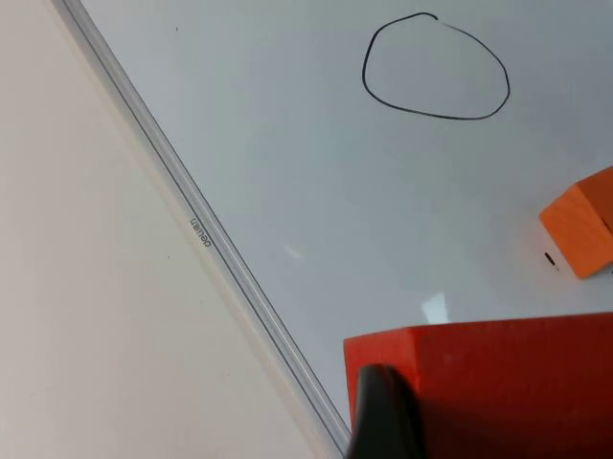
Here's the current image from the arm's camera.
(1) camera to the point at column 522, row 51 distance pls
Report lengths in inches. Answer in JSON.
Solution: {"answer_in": 17.8}
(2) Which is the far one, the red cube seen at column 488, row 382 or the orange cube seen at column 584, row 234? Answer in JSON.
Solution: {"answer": "orange cube"}
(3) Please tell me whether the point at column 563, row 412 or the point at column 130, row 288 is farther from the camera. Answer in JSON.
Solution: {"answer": "point at column 130, row 288"}
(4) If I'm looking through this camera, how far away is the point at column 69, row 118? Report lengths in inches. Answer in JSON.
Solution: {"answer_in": 15.9}
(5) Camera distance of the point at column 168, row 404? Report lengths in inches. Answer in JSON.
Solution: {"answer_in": 13.3}
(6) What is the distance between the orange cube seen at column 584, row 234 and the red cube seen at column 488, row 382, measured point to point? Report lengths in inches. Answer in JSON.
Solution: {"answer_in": 11.3}
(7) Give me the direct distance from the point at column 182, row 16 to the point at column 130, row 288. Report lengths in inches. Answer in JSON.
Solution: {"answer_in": 8.3}
